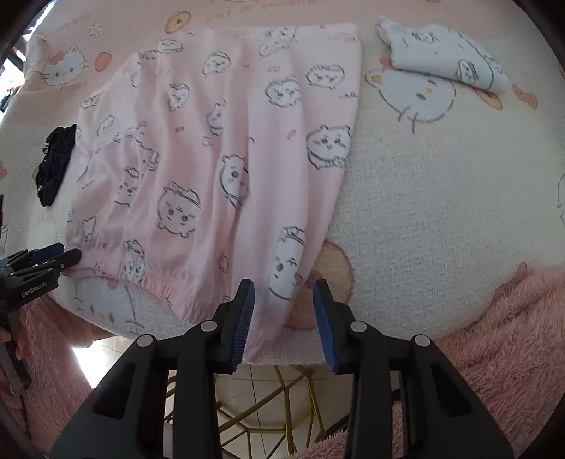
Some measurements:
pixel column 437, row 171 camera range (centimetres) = 14.4
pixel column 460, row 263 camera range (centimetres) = 12.6
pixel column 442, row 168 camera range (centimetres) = 14.4
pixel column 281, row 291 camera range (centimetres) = 13.3
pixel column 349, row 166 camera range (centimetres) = 15.7
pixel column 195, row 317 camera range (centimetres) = 13.9
